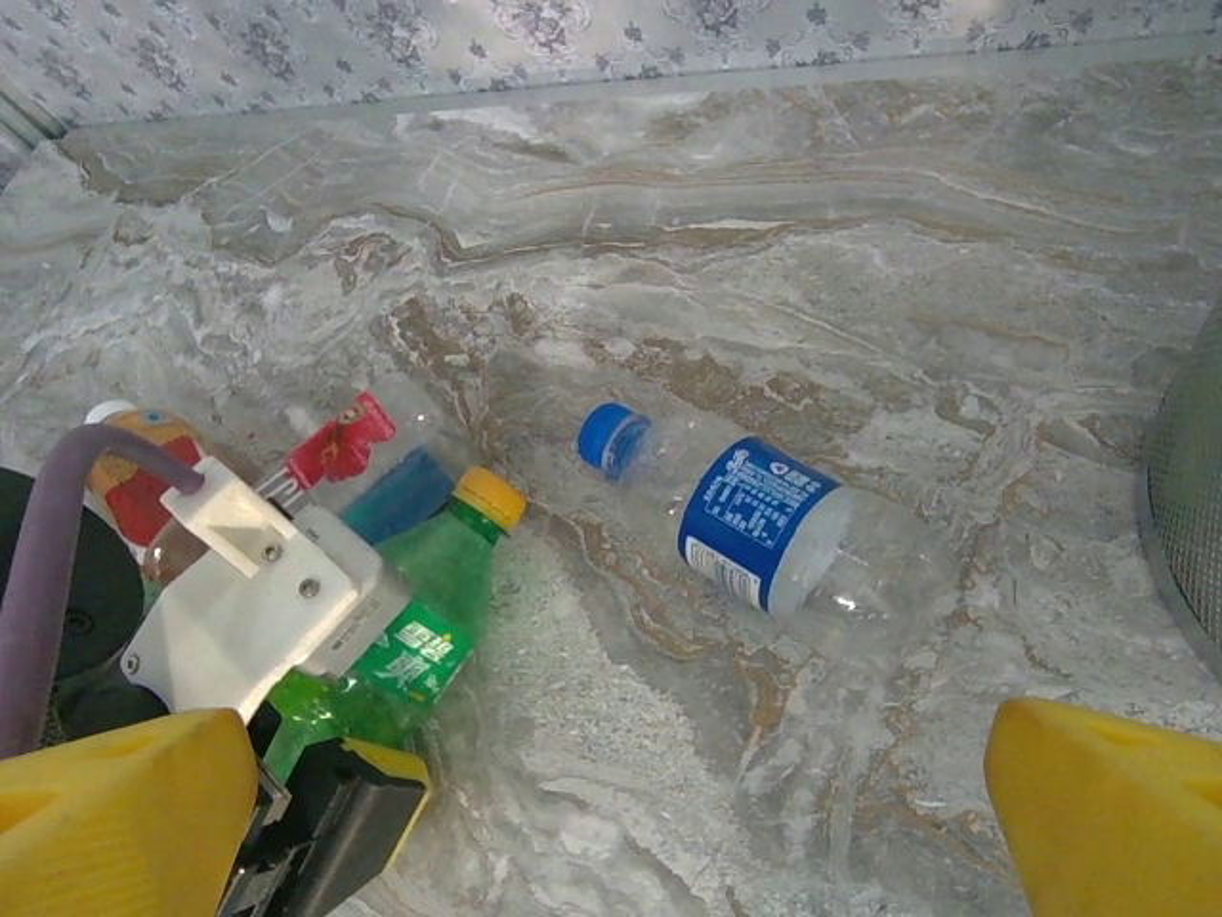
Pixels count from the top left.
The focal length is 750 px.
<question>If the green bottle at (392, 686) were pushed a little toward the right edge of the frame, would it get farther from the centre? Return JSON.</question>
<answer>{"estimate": "no"}</answer>
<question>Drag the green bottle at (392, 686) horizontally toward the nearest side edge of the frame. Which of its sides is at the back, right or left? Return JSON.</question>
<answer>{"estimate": "right"}</answer>
